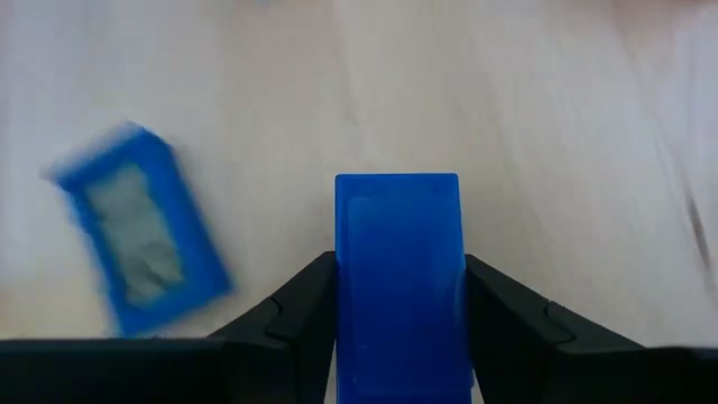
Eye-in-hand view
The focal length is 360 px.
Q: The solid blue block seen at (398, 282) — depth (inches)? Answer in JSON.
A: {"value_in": 3.5}
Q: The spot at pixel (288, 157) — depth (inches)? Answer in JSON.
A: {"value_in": 5.2}
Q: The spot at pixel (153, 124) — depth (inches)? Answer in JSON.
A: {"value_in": 5.5}
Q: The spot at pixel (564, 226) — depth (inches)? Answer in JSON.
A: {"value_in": 4.6}
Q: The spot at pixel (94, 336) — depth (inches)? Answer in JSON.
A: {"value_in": 5.0}
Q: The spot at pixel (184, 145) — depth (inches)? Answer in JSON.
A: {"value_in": 5.4}
